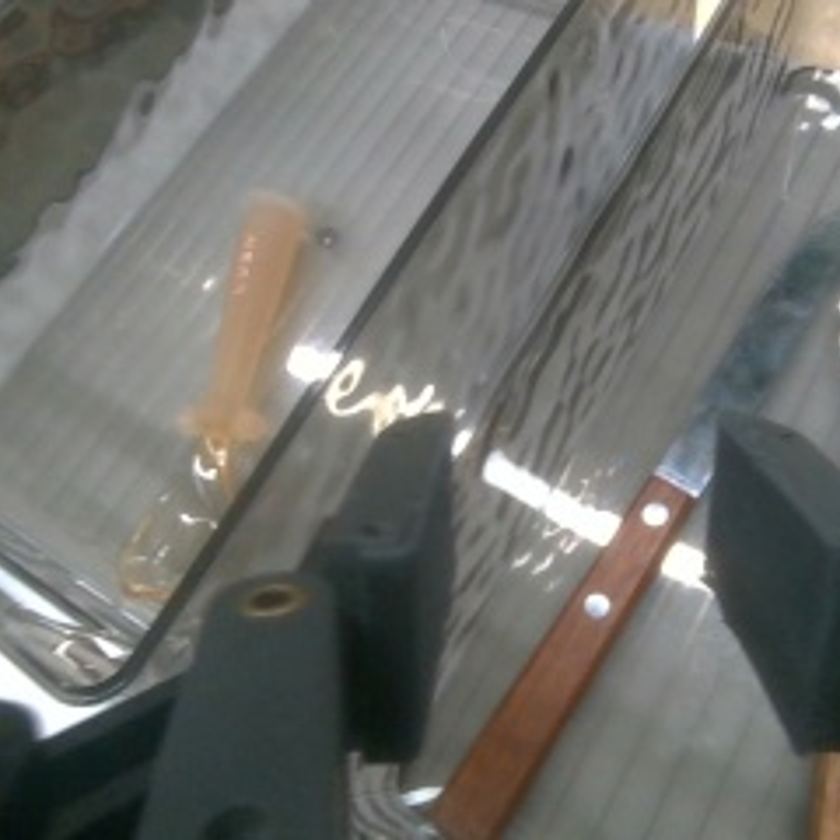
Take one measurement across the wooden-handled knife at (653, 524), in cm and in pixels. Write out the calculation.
True span: about 1.4 cm
Edge pixels: (628, 508), (675, 538)
Apparent span = sqrt((675 - 628)^2 + (538 - 508)^2) = 56 px
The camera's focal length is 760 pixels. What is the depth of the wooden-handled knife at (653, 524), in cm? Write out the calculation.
Distance from the camera = focal length * true span / apparent span = 760 * 1.4 / 56 = 19.0 cm
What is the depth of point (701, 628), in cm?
18.9
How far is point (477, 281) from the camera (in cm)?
18.9
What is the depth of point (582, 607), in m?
0.19
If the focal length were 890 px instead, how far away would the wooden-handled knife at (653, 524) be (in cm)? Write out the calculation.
Distance from the camera = focal length * true span / apparent span = 890 * 1.4 / 56 = 22.2 cm
